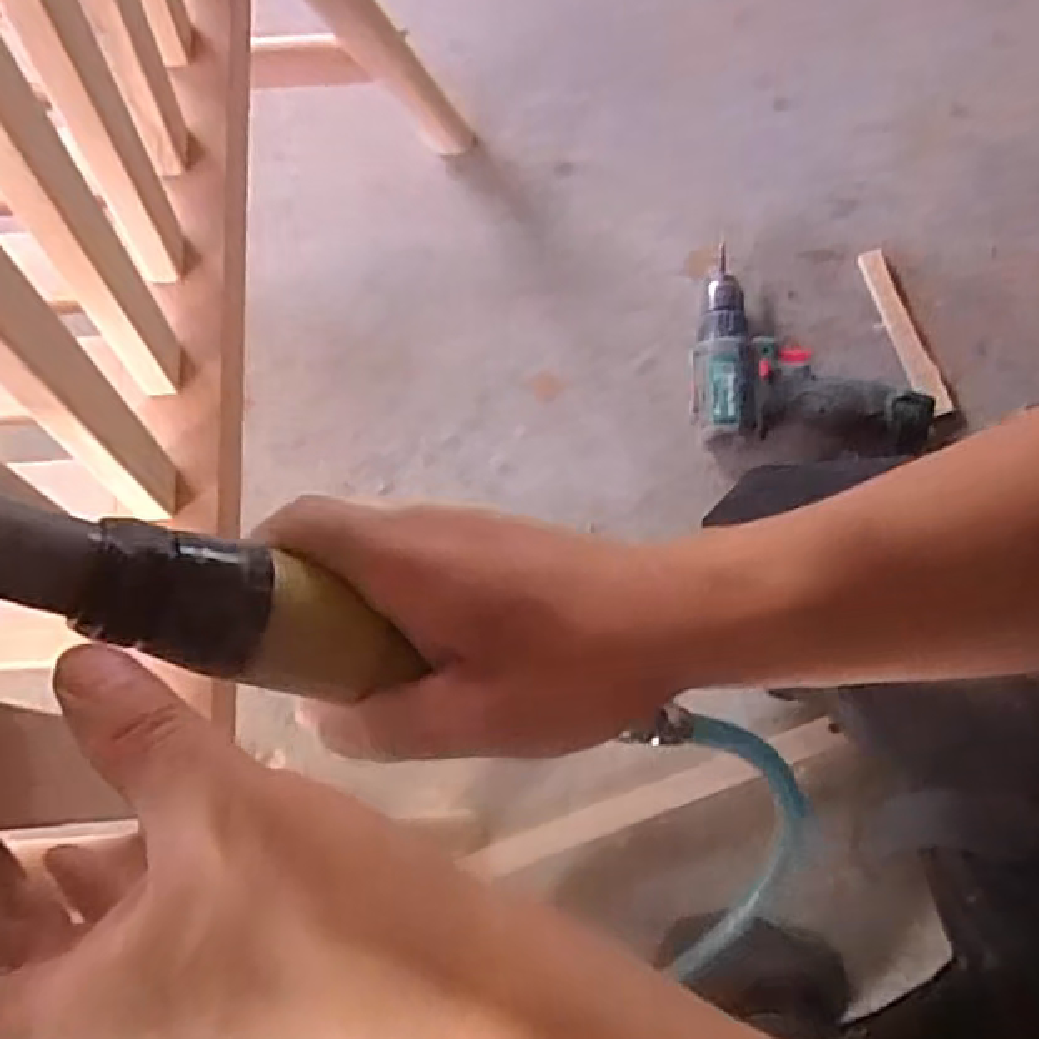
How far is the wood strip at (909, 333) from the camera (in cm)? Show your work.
Edge pixels: (864, 252), (944, 416)
Actual size ≈ 16.1 cm
Size in the image = √((944 − 864)² + (416 − 252)²) = 182 px
Focal length ≈ 980 px
Distance = focal length × actual size / size in the image = 980 × 16.1 / 182 = 86.7 cm
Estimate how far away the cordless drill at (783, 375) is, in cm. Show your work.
Edge pixels: (704, 284), (928, 446)
Actual size ≈ 24.1 cm
Size in the image = √((928 − 704)² + (446 − 284)²) = 276 px
Distance = focal length × actual size / size in the image = 980 × 24.1 / 276 = 85.6 cm
